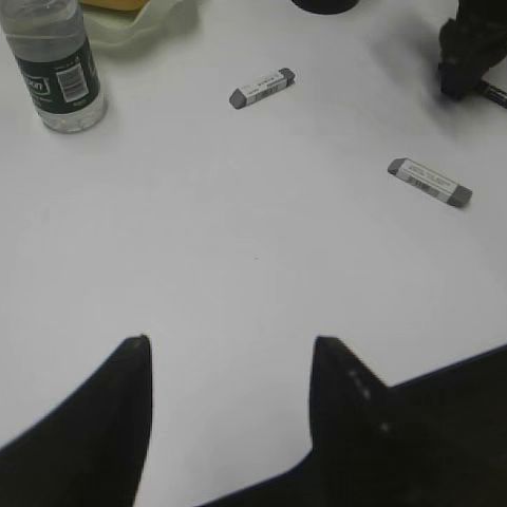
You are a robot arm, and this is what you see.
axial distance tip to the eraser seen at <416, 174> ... 12 inches
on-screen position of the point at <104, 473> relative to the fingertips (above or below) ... Below
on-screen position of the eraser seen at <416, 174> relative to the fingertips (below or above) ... Above
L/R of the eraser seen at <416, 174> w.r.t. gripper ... Right
